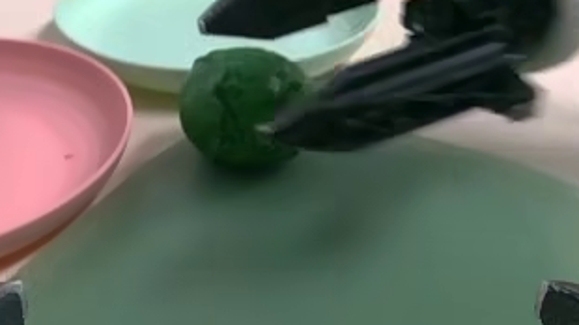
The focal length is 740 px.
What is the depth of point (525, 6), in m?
0.237
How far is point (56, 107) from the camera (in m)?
0.378
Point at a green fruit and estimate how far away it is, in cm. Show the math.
Location: (238, 86)
Endpoints: (244, 49), (244, 169)
Size in pixels = 169 - 49 = 120 px
Actual size: about 5.1 cm
Depth = focal length * actual size / size in pixels = 740 * 5.1 / 120 = 31.4 cm
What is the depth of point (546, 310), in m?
0.101
